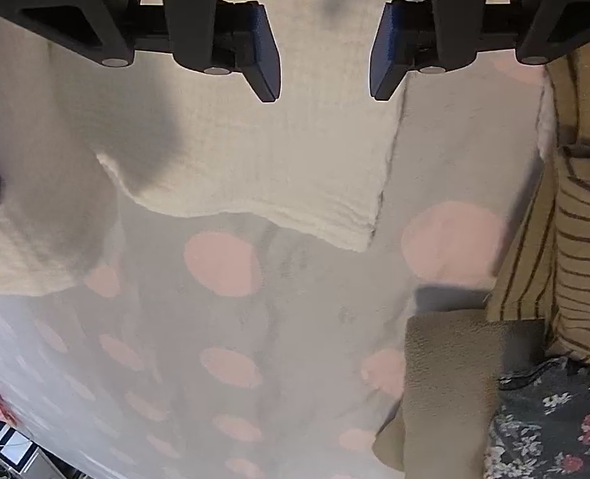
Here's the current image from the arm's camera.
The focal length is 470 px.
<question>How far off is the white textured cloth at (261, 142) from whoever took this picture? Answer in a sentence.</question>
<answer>As far as I can tell, the white textured cloth at (261, 142) is 29.6 centimeters from the camera.</answer>
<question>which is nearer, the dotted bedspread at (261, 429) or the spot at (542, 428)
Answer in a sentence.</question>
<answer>Between the dotted bedspread at (261, 429) and the spot at (542, 428), the one more in the foreground is the spot at (542, 428).</answer>
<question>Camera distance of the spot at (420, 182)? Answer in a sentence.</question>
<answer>In camera coordinates, the spot at (420, 182) has a depth of 27.3 centimeters.</answer>
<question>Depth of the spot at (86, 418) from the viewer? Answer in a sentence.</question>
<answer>The spot at (86, 418) has a depth from the camera of 86.1 centimeters.</answer>
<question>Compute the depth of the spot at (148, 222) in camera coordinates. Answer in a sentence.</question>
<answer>The spot at (148, 222) has a depth from the camera of 38.9 centimeters.</answer>
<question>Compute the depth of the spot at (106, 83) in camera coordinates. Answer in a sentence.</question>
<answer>The z-distance from the camera to the spot at (106, 83) is 30.4 centimeters.</answer>
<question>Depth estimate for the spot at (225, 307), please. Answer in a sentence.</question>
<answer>Relative to the camera, the spot at (225, 307) sits at a depth of 42.0 centimeters.</answer>
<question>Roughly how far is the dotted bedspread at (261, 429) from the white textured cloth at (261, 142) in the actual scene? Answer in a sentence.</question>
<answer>The white textured cloth at (261, 142) lies at a distance from the dotted bedspread at (261, 429) of about 40.2 centimeters.</answer>
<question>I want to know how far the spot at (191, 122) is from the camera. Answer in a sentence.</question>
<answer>The photo places the spot at (191, 122) at a depth of 30.5 centimeters.</answer>
